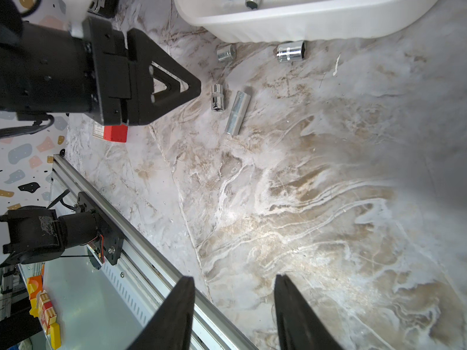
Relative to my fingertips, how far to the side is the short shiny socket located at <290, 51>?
right by 5.5 centimetres
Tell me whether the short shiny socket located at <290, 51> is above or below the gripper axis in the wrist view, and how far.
up by 10.2 centimetres
